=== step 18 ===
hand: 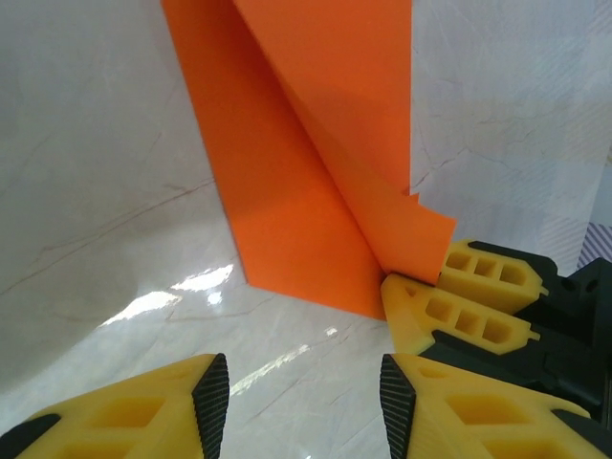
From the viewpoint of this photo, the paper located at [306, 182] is 13.6 cm away.
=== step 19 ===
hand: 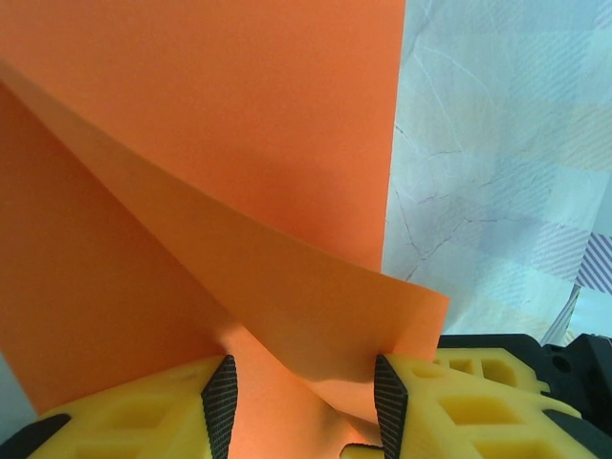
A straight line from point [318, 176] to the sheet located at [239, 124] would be 2.7 cm long.
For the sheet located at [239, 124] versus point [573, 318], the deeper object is point [573, 318].
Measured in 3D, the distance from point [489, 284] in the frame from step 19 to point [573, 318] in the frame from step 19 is 49.6 cm.
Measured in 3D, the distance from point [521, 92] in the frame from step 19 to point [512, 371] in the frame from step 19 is 12.6 cm.
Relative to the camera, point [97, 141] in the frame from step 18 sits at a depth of 8.8 cm.
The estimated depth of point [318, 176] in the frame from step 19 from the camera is 9.4 cm.
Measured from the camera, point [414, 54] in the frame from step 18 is 16.0 cm away.
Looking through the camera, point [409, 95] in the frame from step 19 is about 11.3 cm away.
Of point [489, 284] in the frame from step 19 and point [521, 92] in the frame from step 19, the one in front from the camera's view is point [521, 92] in the frame from step 19.
